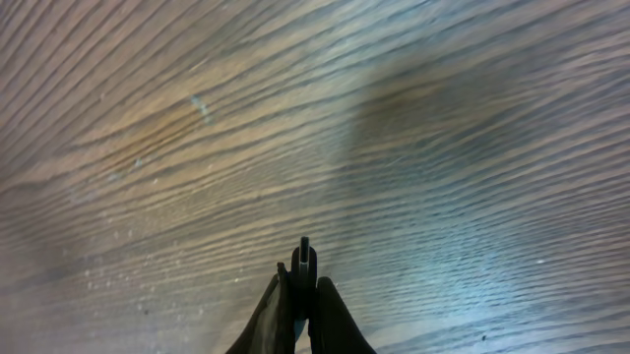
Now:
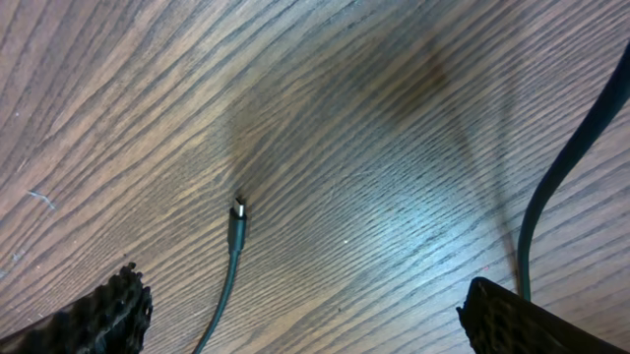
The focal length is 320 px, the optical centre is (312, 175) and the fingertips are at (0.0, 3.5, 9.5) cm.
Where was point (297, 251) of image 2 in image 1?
[472, 254]
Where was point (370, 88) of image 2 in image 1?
out of view
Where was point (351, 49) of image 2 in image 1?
out of view
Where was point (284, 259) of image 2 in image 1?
[450, 259]
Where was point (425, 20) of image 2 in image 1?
out of view
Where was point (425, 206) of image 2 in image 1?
out of view
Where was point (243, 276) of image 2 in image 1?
[388, 263]
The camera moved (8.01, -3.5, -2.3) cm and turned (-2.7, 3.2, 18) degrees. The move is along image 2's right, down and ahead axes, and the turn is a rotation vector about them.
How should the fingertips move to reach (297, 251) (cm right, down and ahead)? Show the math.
In image 1: (472, 254)
Lens distortion: small
Corrected for the turn = (472, 254) rotated by (2.7, -3.2, -18) degrees = (463, 188)
Parallax in x = 463 − 297 = 166 px
Pixels from centre = 463 − 312 = 151 px
Depth = (focal length × move right − pixels from centre × move ahead) / parallax = (320 × 8.01 − 151 × (-2.3)) / 166 = (2563.2 − (-347.3)) / 166 = 2910.5 / 166 = 17.5 cm
Right of the camera = (x − centre x) × depth / focal length = (297 − 312) × 17.5 / 320 = -0.8 cm
Down from the camera = (y − centre y) × depth / focal length = (251 − 175) × 17.5 / 320 = 4.2 cm
From the fingertips = (right, down, depth) − fingertips = (-0.8, 4.2, 17.5) − (0.0, 3.5, 9.5) = (-0.8, 0.7, 8.0) cm
Between the fingers? no
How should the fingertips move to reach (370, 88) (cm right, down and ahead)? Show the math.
In image 1: out of view, so can't triangulate
Estimated depth ≈ 13.5 cm
Right of the camera = (x − centre x) × depth / focal length = (370 − 312) × 13.5 / 320 = 2.4 cm
Down from the camera = (y − centre y) × depth / focal length = (88 − 175) × 13.5 / 320 = -3.7 cm
From the fingertips = (right, down, depth) − fingertips = (2.4, -3.7, 13.5) − (0.0, 3.5, 9.5) = (2.4, -7.2, 4.0) cm
Between the fingers? no
